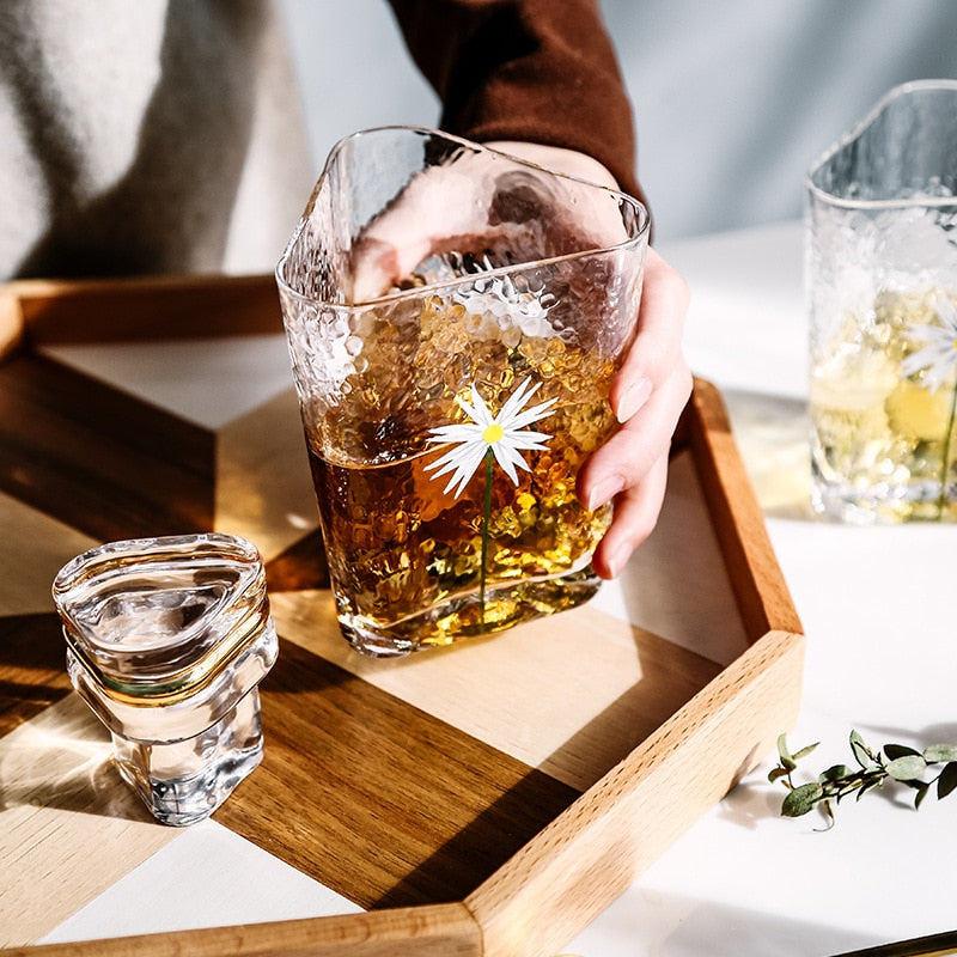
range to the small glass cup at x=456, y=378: 39.2 cm.
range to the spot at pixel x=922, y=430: 46.4 cm.
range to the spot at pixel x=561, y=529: 41.9 cm.
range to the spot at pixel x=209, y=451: 51.1 cm.
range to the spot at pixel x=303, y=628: 43.8 cm.
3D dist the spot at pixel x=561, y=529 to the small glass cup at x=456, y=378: 4.8 cm.
